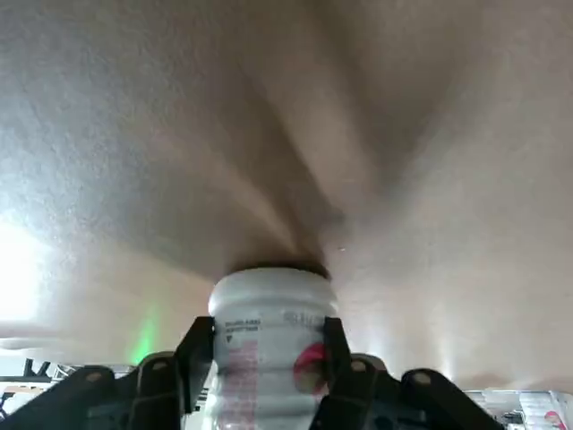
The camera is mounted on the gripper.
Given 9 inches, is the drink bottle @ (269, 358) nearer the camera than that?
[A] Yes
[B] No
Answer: A
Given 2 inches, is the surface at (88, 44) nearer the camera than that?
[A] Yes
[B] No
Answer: B
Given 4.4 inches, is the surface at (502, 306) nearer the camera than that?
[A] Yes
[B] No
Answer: B
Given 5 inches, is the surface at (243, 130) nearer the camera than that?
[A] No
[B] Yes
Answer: B
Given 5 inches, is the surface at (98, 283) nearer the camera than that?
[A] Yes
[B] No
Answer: B
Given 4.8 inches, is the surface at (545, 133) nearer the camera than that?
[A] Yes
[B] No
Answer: A
